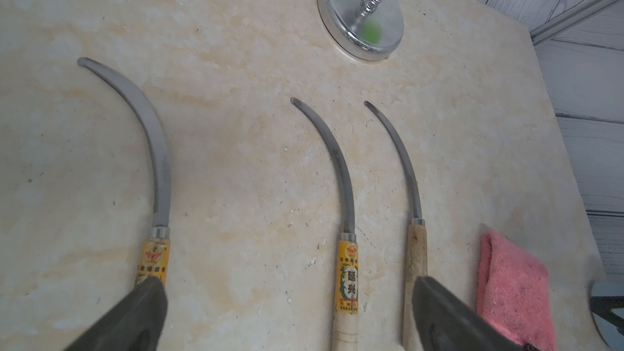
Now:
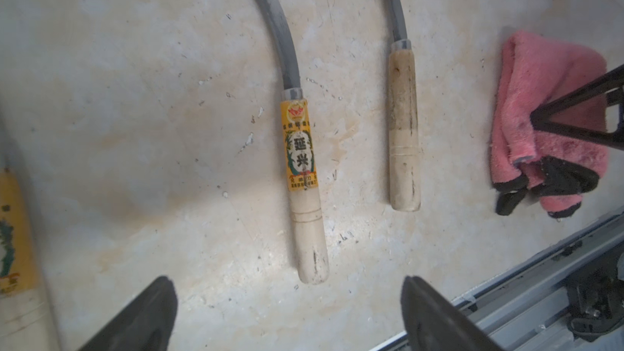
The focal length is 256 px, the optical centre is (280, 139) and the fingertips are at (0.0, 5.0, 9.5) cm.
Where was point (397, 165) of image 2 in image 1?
[411, 312]
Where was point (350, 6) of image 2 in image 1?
[387, 185]
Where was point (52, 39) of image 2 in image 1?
[217, 161]
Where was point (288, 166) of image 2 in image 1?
[340, 290]
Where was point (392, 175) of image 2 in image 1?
[406, 319]
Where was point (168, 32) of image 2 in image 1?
[281, 173]
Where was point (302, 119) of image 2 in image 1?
[355, 257]
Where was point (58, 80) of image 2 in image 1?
[212, 187]
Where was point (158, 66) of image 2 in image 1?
[270, 193]
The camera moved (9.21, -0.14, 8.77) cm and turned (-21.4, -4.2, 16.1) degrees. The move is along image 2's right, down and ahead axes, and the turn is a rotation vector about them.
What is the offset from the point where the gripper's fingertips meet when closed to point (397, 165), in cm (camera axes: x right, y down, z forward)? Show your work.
Same point in image 1: (411, 312)
Lens distortion: small
With the camera's turn undone = (411, 312) rotated by (21.4, 4.2, -16.1) degrees = (443, 163)
Parallax in x = 443 - 397 = 46 px
Pixels from centre = 443 - 280 = 163 px
Depth = (focal length * move right - pixels from centre * move ahead) / parallax = (256 * 9.21 - 163 * 8.77) / 46 = (2357.76 - 1429.51) / 46 = 928.25 / 46 = 20.2 cm
Right of the camera: about 9.2 cm
Down from the camera: about 1.9 cm
Offset = (right, down, depth) - fingertips = (9.2, 1.9, 20.2) - (0.0, 5.0, 9.5) = (9.2, -3.1, 10.7) cm
Between the fingers? no
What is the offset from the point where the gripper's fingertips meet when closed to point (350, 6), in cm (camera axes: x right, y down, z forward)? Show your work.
Same point in image 1: (387, 185)
Lens distortion: small
With the camera's turn undone = (387, 185) rotated by (21.4, 4.2, -16.1) degrees = (408, 53)
Parallax in x = 408 - 350 = 58 px
Pixels from centre = 408 - 280 = 128 px
Depth = (focal length * move right - pixels from centre * move ahead) / parallax = (256 * 9.21 - 128 * 8.77) / 58 = (2357.76 - 1122.56) / 58 = 1235.2 / 58 = 21.3 cm
Right of the camera: about 5.9 cm
Down from the camera: about -10.5 cm
Offset = (right, down, depth) - fingertips = (5.9, -10.5, 21.3) - (0.0, 5.0, 9.5) = (5.9, -15.5, 11.8) cm
Between the fingers? no
